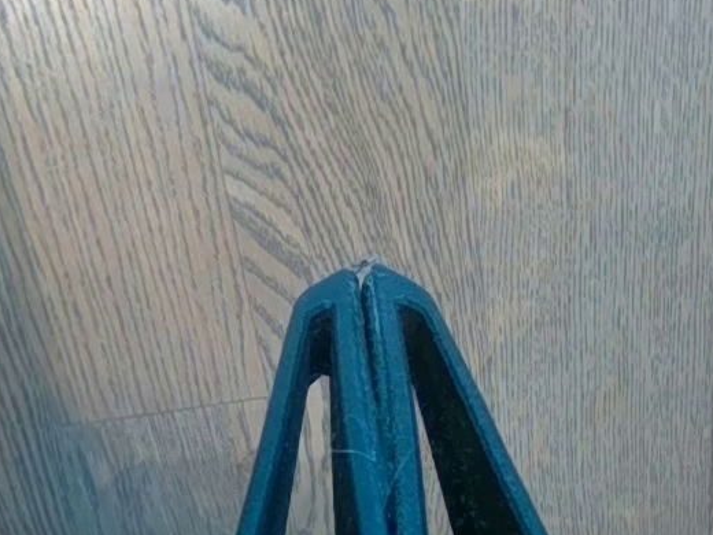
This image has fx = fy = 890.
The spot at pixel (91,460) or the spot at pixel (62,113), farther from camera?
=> the spot at pixel (91,460)
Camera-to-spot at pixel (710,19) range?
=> approx. 440 mm
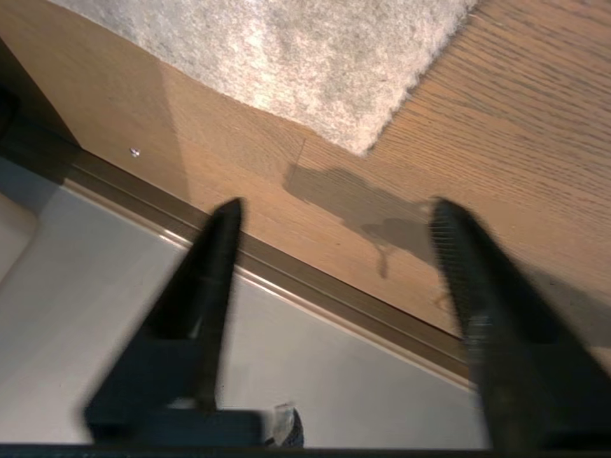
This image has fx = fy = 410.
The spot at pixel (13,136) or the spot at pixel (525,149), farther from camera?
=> the spot at pixel (13,136)
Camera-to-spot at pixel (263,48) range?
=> approx. 265 mm
